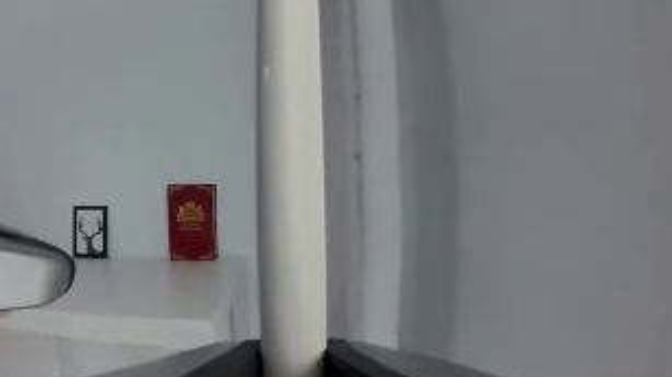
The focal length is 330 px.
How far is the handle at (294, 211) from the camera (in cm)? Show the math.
Physical size ≈ 1.9 cm
Edges: (258, 213), (324, 211)
Size in the image = √((324 - 258)² + (213 - 211)²) = 66 px
Distance = focal length × physical size / size in the image = 330 × 1.9 / 66 = 9.5 cm
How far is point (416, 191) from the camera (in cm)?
100.1
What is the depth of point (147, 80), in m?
1.196
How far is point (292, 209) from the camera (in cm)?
9.4
